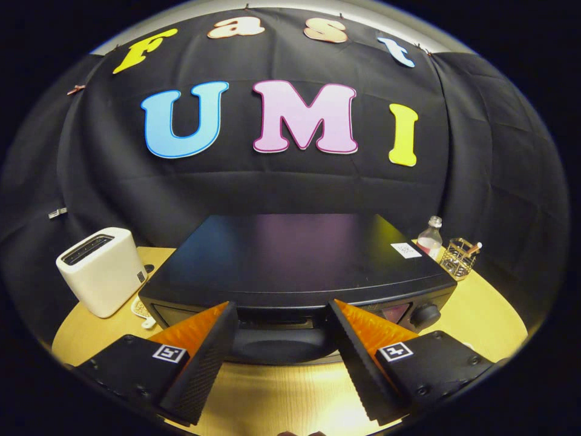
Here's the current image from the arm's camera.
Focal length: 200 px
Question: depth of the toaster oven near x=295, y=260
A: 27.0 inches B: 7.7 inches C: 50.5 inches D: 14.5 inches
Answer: B

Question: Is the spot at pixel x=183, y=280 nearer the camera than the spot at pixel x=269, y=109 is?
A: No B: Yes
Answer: B

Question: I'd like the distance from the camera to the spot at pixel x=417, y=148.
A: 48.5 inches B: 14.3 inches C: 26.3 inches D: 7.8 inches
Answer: C

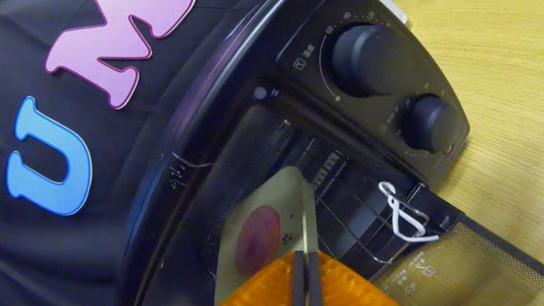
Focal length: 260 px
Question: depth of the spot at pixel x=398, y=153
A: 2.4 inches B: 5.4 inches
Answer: B

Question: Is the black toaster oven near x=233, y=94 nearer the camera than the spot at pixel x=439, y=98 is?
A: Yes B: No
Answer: A

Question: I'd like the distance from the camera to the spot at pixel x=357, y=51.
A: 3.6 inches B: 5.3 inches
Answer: A

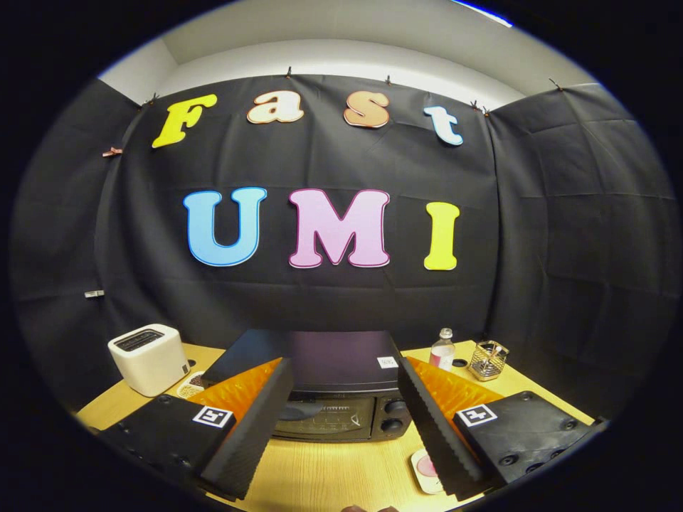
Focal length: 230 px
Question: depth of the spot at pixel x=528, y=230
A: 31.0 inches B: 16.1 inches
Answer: A

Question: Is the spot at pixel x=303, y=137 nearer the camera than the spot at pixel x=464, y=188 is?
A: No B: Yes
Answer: B

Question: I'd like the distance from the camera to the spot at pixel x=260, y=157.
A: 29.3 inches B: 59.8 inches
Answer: A

